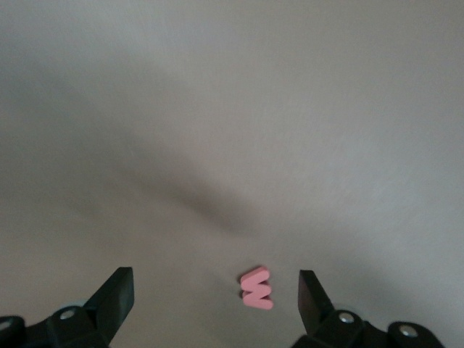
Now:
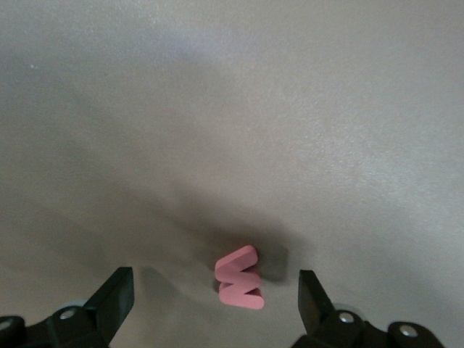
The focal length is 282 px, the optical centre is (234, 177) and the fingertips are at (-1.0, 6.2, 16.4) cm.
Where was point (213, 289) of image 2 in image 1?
[238, 296]
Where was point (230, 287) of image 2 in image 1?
[250, 294]
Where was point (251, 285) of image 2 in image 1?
[264, 292]
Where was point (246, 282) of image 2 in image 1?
[262, 290]
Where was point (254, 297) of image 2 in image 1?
[266, 301]
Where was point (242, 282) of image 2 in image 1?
[259, 290]
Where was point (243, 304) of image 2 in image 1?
[259, 306]
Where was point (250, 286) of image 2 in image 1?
[264, 293]
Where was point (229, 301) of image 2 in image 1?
[249, 304]
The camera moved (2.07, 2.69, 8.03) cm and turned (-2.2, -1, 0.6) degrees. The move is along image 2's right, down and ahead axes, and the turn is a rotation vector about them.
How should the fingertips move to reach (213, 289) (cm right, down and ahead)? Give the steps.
Same point in image 1: (238, 296)
Lens distortion: small
Without the rotation = (238, 296) rotated by (2.2, 1, -0.6) degrees = (244, 283)
Parallax in x = 244 - 213 = 31 px
Pixels from centre = 244 - 234 = 10 px
Depth = (focal length * move right - pixels from centre * move ahead) / parallax = (282 * 2.07 - 10 * 8.03) / 31 = (583.74 - 80.3) / 31 = 503.44 / 31 = 16.2 cm
Right of the camera = (x - centre x) * depth / focal length = (213 - 234) * 16.2 / 282 = -1.2 cm
Down from the camera = (y - centre y) * depth / focal length = (289 - 177) * 16.2 / 282 = 6.4 cm
Offset = (right, down, depth) - fingertips = (-1.2, 6.4, 16.2) - (-1.0, 6.2, 16.4) = (-0.2, 0.2, -0.2) cm
Would the fingertips close on that exact spot? yes
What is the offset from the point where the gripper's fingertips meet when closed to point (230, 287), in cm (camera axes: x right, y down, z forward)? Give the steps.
Same point in image 1: (250, 294)
Lens distortion: small
Without the rotation = (250, 294) rotated by (2.2, 1, -0.6) degrees = (256, 281)
Parallax in x = 256 - 230 = 26 px
Pixels from centre = 256 - 234 = 22 px
Depth = (focal length * move right - pixels from centre * move ahead) / parallax = (282 * 2.07 - 22 * 8.03) / 26 = (583.74 - 176.66) / 26 = 407.08 / 26 = 15.7 cm
Right of the camera = (x - centre x) * depth / focal length = (230 - 234) * 15.7 / 282 = -0.2 cm
Down from the camera = (y - centre y) * depth / focal length = (287 - 177) * 15.7 / 282 = 6.1 cm
Offset = (right, down, depth) - fingertips = (-0.2, 6.1, 15.7) - (-1.0, 6.2, 16.4) = (0.8, -0.1, -0.7) cm
Would the fingertips close on that exact spot? yes
